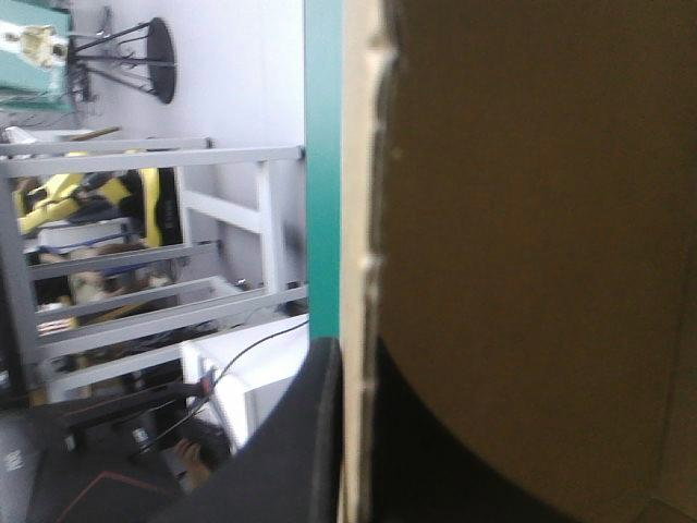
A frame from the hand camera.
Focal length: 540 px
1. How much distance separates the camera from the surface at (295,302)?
216.5 centimeters
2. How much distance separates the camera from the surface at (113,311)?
255.5 centimeters
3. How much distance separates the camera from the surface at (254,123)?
225.7 centimeters
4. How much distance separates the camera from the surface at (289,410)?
8.6 centimeters
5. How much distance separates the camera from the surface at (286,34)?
195.2 centimeters
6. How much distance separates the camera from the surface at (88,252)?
326.0 centimeters
